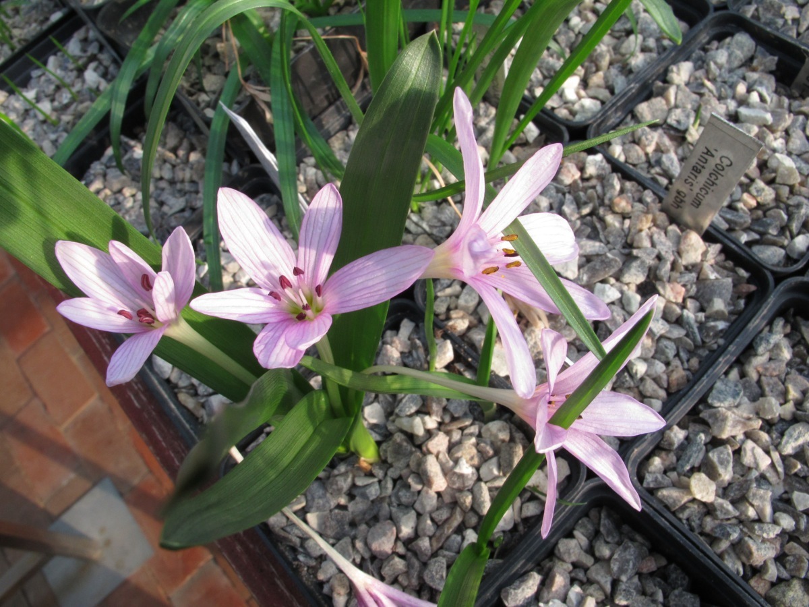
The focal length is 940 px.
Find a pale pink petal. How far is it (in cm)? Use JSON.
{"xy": [468, 161], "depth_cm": 20.4}
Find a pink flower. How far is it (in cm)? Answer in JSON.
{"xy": [497, 253], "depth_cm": 22.6}
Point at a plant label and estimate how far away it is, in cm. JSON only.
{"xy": [709, 174], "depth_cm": 32.5}
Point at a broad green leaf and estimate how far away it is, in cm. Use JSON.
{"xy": [383, 185], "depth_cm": 23.2}
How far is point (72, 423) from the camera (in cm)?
44.9
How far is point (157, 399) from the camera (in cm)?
34.7
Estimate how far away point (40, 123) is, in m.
0.433
